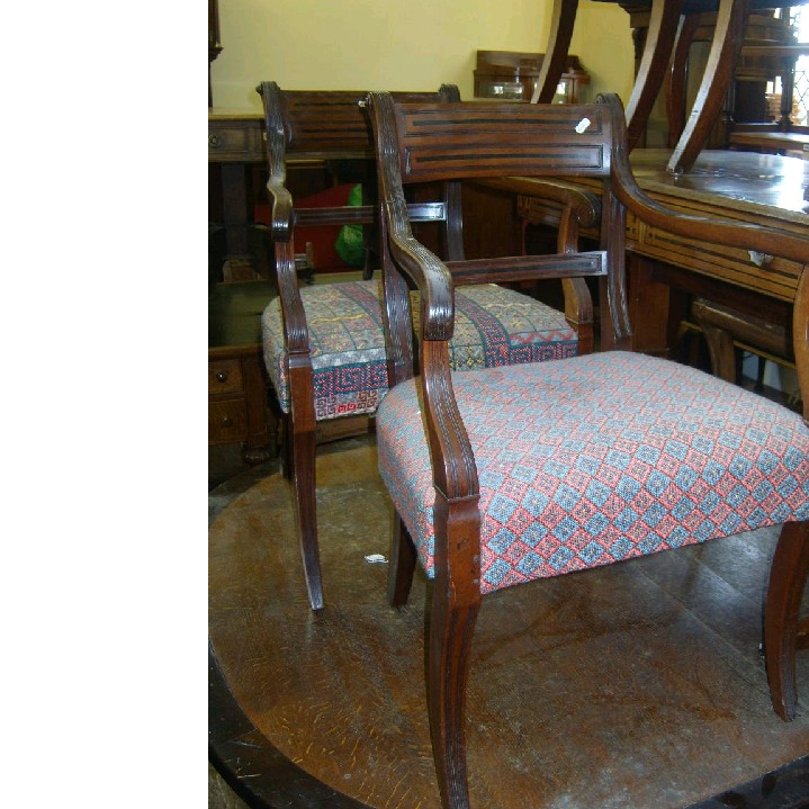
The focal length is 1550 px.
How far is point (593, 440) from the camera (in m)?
1.866
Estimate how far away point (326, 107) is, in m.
2.602
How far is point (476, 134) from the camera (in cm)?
216.0
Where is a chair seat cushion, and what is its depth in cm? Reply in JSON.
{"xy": [601, 463], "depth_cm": 183.9}
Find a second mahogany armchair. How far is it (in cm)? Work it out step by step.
Pixel: (347, 313)
Endpoints: (320, 608), (402, 96)
Apparent size = √((402 − 320)² + (608 − 96)²) = 519 px
Real size ≈ 81.7 cm
Depth = focal length × real size ÷ apparent size = 1550 × 81.7 ÷ 519 = 244.0 cm
